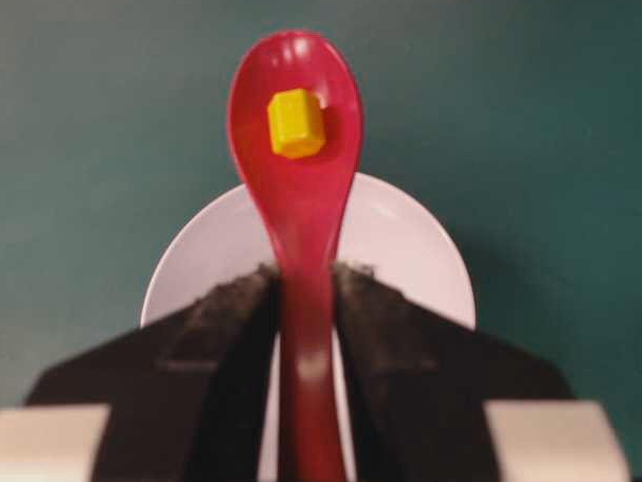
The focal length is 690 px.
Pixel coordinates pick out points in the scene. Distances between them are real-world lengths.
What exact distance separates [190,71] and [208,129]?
50mm

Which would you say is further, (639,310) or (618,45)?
(618,45)

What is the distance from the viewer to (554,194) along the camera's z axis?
379 millimetres

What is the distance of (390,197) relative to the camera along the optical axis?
0.327 m

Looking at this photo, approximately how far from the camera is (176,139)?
0.437 meters

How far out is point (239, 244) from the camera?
0.350 m

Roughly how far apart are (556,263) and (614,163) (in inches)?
2.68

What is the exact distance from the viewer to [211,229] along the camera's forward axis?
340 mm

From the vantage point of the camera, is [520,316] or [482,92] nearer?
[520,316]

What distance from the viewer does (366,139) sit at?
0.413 m

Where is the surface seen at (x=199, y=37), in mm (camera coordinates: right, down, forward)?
(-82, -138, 469)

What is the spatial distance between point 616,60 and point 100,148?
12.65 inches

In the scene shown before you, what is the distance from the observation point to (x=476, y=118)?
407 mm

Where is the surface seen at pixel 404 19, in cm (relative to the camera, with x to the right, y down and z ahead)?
(5.3, -14.2, 44.5)

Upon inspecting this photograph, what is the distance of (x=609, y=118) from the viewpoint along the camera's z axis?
392 millimetres

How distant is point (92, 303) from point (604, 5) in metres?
0.356

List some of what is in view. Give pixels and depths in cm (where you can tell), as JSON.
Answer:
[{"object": "tiny yellow hexagonal prism block", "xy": [297, 123]}, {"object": "white bowl", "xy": [406, 243], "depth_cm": 33.8}, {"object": "pink-red spoon", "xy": [297, 168]}]

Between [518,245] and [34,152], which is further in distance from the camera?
[34,152]
